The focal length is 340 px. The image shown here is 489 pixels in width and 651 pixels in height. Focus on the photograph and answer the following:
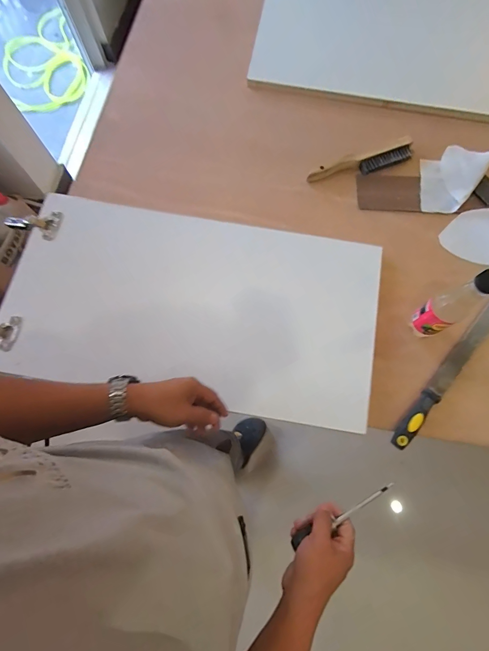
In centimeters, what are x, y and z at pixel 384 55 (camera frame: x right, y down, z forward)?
(43.1, -82.1, 105.4)

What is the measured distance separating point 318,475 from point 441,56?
137.1 centimetres

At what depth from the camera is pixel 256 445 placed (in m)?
1.240

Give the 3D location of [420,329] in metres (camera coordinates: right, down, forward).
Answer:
(0.309, 0.007, 0.583)

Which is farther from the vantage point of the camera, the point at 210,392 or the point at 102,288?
the point at 102,288

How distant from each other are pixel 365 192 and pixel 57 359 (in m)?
0.684

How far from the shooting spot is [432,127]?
75.0 centimetres

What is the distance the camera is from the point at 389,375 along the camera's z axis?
0.598 m

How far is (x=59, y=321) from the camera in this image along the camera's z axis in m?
0.645

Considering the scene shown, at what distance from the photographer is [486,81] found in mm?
1031

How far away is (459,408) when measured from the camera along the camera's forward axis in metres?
0.587

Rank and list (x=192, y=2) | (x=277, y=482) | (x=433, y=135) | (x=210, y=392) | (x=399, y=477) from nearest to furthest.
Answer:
(x=210, y=392) < (x=433, y=135) < (x=192, y=2) < (x=399, y=477) < (x=277, y=482)

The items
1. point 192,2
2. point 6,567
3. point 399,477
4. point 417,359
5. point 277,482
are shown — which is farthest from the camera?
point 277,482

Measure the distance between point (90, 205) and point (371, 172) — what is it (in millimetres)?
580

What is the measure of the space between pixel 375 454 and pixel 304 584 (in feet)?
2.577

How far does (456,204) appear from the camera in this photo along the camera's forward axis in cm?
69.0

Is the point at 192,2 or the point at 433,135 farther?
the point at 192,2

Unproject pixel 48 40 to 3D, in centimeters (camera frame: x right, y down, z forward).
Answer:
(-117.1, -170.5, 216.1)

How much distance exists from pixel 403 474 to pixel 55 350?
1022mm

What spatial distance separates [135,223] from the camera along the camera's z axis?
2.290 ft

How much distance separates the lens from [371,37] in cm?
102.3

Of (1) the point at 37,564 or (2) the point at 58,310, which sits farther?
(2) the point at 58,310

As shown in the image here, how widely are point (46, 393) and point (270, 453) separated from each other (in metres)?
0.947
